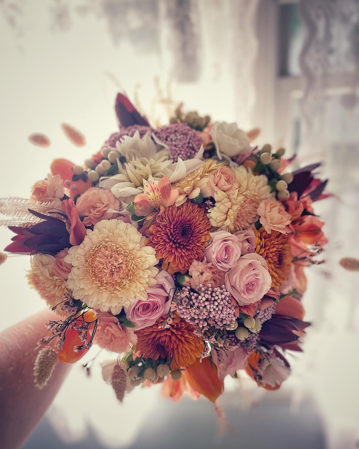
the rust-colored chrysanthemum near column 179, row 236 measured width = 8 cm
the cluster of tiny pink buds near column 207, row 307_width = 6 cm
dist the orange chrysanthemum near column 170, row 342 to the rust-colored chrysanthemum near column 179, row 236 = 11 cm
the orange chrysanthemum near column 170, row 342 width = 7 cm
